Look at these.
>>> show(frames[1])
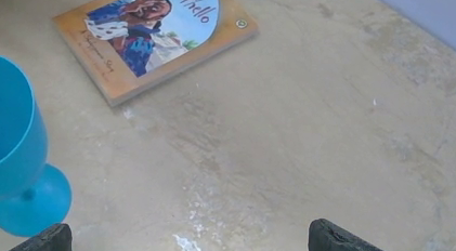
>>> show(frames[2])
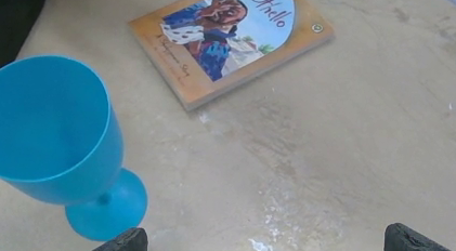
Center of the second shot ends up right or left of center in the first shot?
left
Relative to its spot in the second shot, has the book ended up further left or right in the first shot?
left
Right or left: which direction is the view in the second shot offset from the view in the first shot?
left
